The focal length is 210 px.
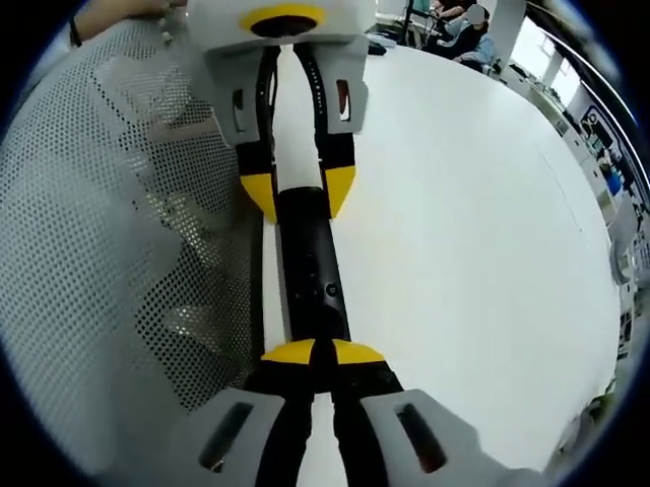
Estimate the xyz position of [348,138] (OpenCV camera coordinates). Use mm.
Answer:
(15, -64, 118)

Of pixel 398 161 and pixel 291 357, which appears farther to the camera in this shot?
pixel 398 161

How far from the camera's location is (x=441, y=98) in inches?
10.98

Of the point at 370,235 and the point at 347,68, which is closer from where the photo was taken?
the point at 347,68

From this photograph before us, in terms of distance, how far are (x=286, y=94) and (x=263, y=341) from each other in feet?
1.024

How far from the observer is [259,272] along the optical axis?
15.7 centimetres

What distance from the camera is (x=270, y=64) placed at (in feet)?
0.282

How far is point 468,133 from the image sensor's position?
240mm

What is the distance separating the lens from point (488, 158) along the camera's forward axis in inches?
8.72

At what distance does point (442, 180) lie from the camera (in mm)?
199

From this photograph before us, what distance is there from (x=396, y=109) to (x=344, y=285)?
258 millimetres

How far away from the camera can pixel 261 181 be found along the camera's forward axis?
13.2 centimetres

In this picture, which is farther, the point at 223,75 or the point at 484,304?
the point at 484,304

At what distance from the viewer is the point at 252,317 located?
0.146m

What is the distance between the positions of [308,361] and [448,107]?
41.1 cm

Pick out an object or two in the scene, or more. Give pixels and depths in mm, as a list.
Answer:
- table [458, 203]: 187 mm
- remote [310, 269]: 144 mm

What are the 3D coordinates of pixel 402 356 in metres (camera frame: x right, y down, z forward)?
(0.058, 0.084, 0.135)

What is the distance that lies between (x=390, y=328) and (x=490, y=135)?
35.9 centimetres
